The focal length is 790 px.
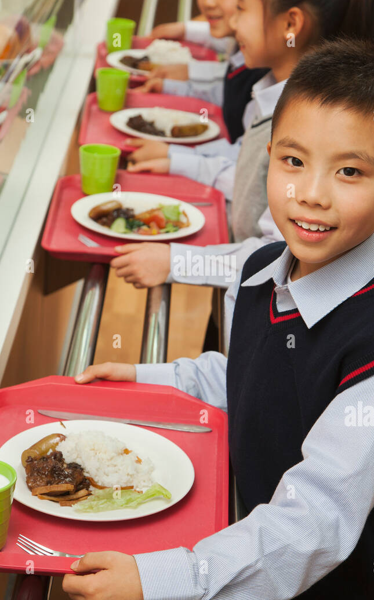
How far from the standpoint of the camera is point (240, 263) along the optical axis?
159 cm

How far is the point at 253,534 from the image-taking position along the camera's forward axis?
869 millimetres

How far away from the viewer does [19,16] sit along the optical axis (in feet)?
6.29

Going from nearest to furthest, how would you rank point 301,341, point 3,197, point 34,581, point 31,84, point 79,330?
point 34,581, point 301,341, point 79,330, point 3,197, point 31,84

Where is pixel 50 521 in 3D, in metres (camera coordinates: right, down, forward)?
(-0.16, 0.27, 0.95)

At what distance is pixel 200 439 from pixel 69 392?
216 millimetres

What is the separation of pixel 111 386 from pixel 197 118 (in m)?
1.30

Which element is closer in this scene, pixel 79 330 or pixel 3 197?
pixel 79 330

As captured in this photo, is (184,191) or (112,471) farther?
(184,191)

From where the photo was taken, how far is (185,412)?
121cm

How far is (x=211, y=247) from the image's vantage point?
5.36ft

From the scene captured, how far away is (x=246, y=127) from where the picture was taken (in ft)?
7.38

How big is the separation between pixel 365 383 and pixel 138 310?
2.35m

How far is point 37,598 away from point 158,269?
0.83 meters

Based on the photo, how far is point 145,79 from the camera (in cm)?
263

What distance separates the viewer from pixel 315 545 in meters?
0.86

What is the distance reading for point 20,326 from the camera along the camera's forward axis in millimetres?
1687

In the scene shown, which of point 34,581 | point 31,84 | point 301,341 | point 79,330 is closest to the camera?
point 34,581

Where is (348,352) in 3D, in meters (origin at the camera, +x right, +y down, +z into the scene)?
(0.19, 0.06, 0.94)

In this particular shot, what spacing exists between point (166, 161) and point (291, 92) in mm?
1060

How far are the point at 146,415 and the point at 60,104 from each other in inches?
55.6

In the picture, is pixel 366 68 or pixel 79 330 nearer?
pixel 366 68

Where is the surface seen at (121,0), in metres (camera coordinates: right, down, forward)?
(-0.30, -1.36, 3.58)
